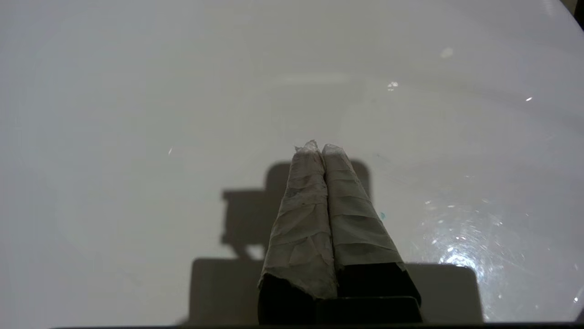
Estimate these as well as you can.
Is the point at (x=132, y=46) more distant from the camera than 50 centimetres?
No.
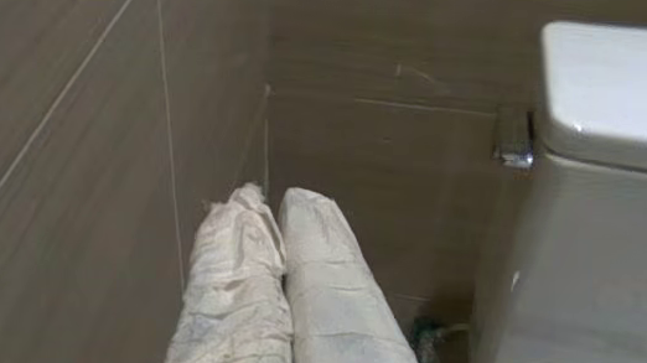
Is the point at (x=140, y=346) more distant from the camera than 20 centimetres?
Yes.
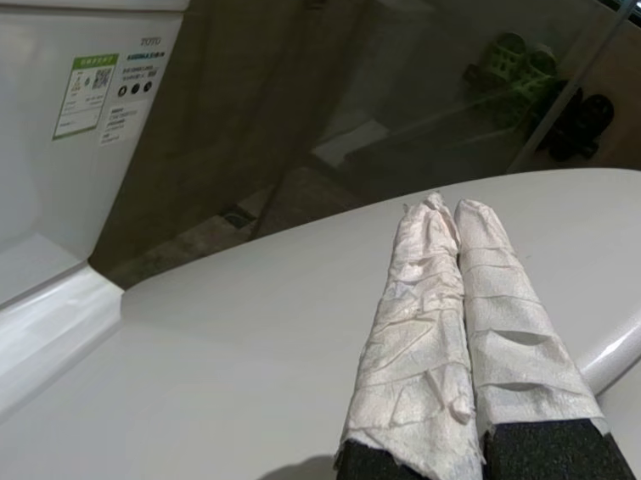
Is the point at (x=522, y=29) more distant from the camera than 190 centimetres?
No.
